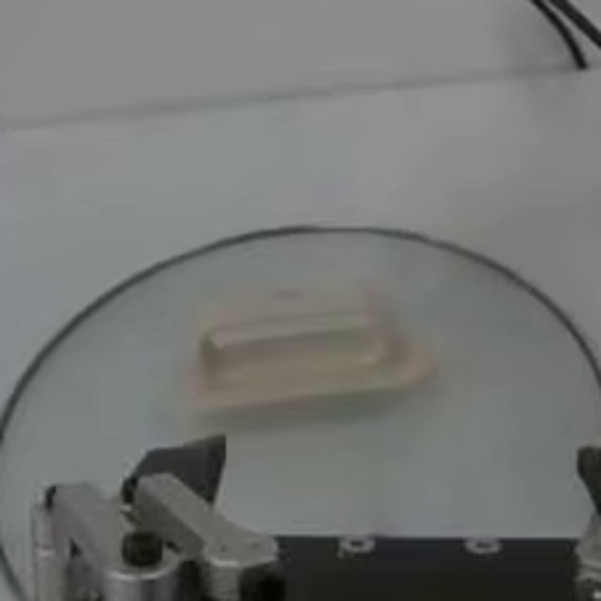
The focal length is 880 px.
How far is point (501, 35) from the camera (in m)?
0.632
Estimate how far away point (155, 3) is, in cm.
59.3
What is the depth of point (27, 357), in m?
0.438
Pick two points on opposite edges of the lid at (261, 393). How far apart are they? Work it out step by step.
True size: about 27.6 cm
Opposite edges: (7, 410), (599, 371)
Size in the image = sqrt((599 - 7)^2 + (410 - 371)^2) = 593 px
